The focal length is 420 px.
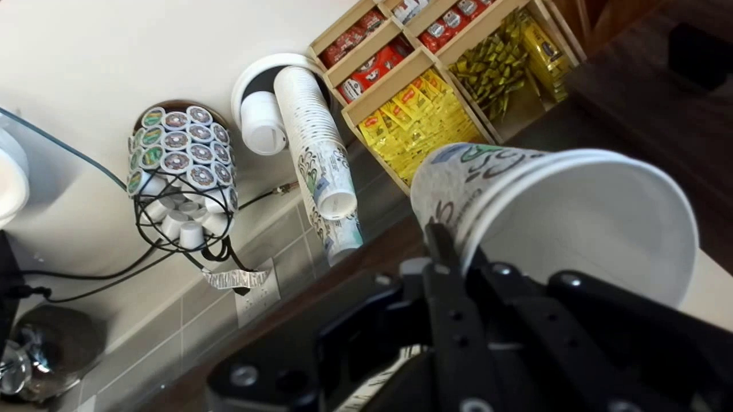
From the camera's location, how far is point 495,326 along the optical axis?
11.5 centimetres

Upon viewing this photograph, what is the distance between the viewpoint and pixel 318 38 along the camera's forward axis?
0.852 metres

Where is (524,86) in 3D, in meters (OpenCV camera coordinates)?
(0.254, -0.199, 0.688)

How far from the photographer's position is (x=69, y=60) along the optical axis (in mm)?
752

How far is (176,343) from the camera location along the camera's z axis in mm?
959

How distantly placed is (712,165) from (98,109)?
3.103ft

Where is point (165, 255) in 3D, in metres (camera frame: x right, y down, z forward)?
(-0.522, 0.124, 1.077)

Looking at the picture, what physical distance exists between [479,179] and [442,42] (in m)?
0.635

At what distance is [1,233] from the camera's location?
35.63 inches

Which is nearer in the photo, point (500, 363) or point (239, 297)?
point (500, 363)

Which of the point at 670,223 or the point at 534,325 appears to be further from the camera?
the point at 670,223

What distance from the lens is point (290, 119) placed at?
757mm

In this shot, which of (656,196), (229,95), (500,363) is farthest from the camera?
(229,95)

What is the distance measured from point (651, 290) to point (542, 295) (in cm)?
10.4

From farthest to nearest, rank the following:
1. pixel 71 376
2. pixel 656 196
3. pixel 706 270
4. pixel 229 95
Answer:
pixel 71 376 > pixel 229 95 > pixel 706 270 > pixel 656 196

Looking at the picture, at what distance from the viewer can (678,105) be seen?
31.3 cm

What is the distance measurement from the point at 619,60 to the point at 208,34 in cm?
70.3

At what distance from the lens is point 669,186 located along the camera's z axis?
6.40 inches

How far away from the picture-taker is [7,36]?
703mm

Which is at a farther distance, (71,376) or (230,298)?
(71,376)

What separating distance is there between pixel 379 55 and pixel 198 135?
1.179ft

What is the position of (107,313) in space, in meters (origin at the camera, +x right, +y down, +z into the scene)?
(-0.724, 0.295, 1.162)

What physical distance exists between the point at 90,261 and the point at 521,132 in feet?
3.544
